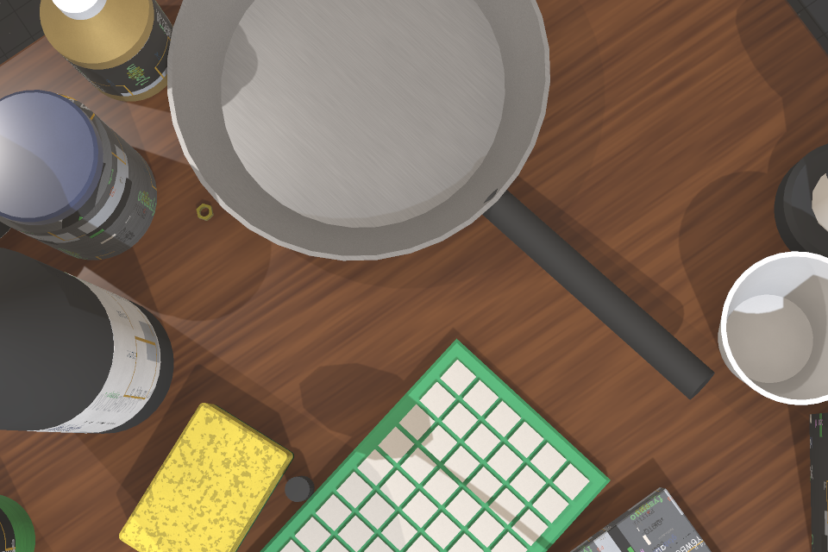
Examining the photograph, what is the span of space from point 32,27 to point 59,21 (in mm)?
930

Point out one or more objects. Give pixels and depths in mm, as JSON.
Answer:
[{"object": "pan", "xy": [384, 134], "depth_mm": 916}, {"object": "cup", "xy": [780, 328], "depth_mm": 891}]

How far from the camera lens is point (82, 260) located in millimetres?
918

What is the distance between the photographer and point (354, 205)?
0.91 meters

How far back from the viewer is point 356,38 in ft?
3.03

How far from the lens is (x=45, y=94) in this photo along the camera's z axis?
2.573 ft

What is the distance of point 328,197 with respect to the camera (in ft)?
2.99

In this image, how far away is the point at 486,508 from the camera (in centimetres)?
87.5

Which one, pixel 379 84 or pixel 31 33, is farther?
pixel 31 33

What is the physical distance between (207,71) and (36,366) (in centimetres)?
31.2

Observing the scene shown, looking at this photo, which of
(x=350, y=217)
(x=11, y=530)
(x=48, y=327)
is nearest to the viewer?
(x=48, y=327)

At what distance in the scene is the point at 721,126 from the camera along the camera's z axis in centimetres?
91.2

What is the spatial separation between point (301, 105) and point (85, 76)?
138 millimetres

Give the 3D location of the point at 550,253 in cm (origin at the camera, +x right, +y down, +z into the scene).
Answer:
(8.3, -1.4, 85.3)

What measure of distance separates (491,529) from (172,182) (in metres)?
0.30

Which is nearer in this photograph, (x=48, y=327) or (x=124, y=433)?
(x=48, y=327)

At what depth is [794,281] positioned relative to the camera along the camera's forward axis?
860 millimetres

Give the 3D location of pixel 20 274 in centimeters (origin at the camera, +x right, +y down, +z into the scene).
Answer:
(-18.6, -0.1, 66.5)
